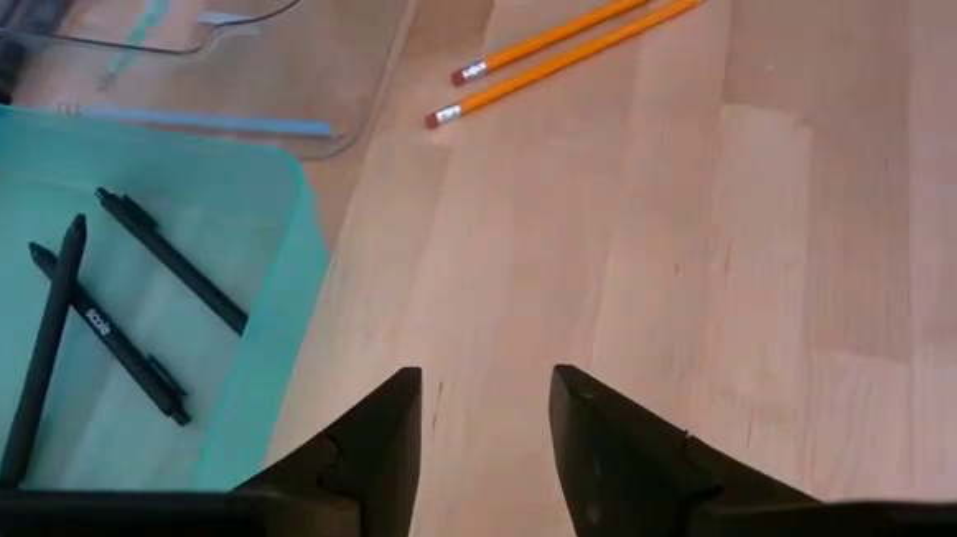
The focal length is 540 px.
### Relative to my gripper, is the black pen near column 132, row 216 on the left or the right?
Left.

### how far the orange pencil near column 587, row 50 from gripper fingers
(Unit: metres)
0.270 m.

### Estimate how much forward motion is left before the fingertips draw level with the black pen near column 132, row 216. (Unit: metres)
0.194 m.

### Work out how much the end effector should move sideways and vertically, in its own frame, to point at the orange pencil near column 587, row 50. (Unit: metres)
Right by 0.075 m and up by 0.088 m.

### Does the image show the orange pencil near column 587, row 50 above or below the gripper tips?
Above.

